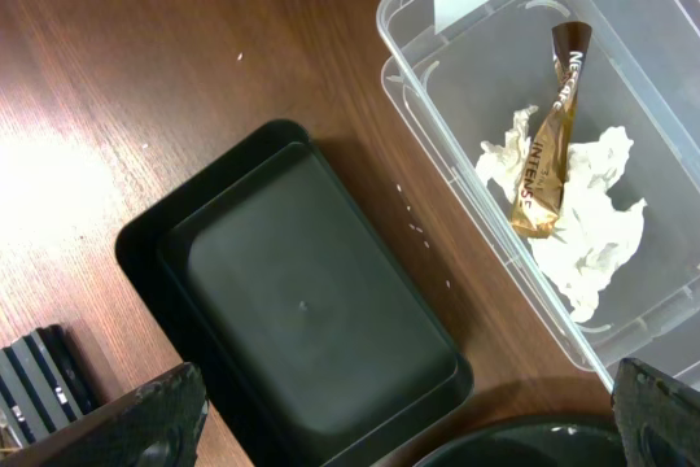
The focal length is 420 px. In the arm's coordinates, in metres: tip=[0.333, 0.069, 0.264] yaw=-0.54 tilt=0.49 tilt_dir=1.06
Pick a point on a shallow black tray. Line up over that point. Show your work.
Shallow black tray: pixel (287, 305)
Going straight down, the gripper lands at: (417, 284)
Error right in the image ≈ -0.114 m
Error up in the image ≈ -0.020 m
Image right, in the arm's axes = (cos(yaw), sin(yaw)) = (cos(-0.54), sin(-0.54)) = (0.858, -0.514)
Image up, in the arm's axes = (-sin(yaw), cos(yaw)) = (0.514, 0.858)
Move = error right · image right + error up · image up = -0.114 · (0.858, -0.514) + (-0.020) · (0.514, 0.858) = (-0.108, 0.041) m
Target = tip + move = (0.333, 0.069) + (-0.108, 0.041) = (0.225, 0.110) m
Length of the move = √((-0.108)² + 0.041²) = 0.116 m
Already lined up (within 0.02 m)? 0.116 ≥ 0.02, so no
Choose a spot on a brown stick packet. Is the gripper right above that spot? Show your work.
Brown stick packet: pixel (534, 214)
Going straight down, the gripper lands at: (417, 284)
Error right in the image ≈ 0.093 m
Error up in the image ≈ 0.058 m
Image right, in the arm's axes = (cos(yaw), sin(yaw)) = (cos(-0.54), sin(-0.54)) = (0.858, -0.514)
Image up, in the arm's axes = (-sin(yaw), cos(yaw)) = (0.514, 0.858)
Move = error right · image right + error up · image up = 0.093 · (0.858, -0.514) + 0.058 · (0.514, 0.858) = (0.110, 0.002) m
Target = tip + move = (0.333, 0.069) + (0.110, 0.002) = (0.443, 0.071) m
Length of the move = √(0.110² + 0.002²) = 0.110 m
Lined up (within 0.02 m)? 0.110 ≥ 0.02, so no
